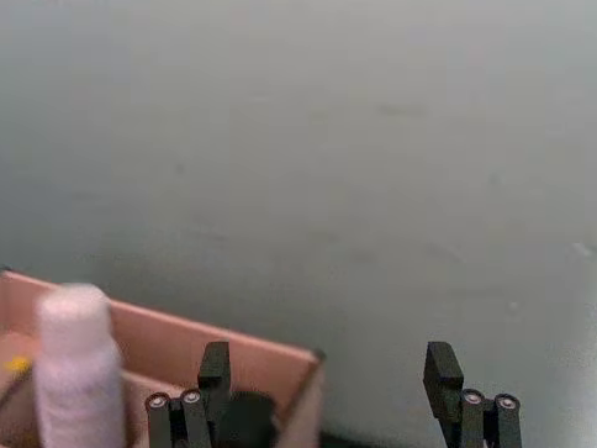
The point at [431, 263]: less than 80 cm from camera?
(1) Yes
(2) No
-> (1)
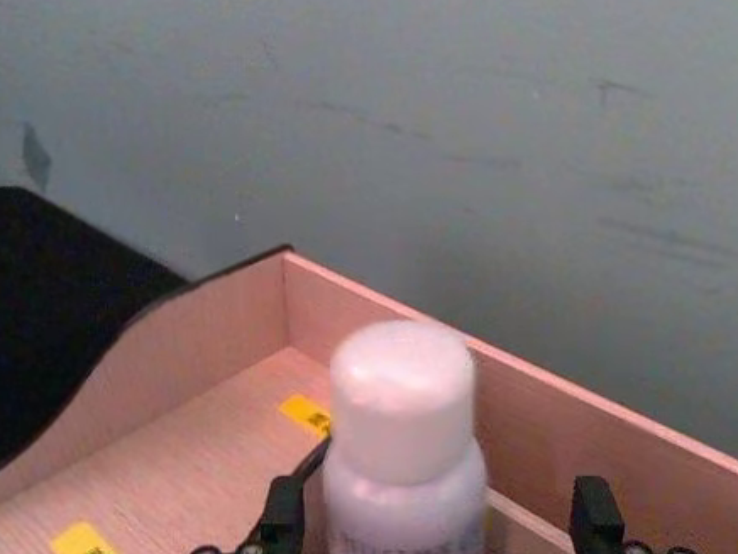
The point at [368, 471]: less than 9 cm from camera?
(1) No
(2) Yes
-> (1)
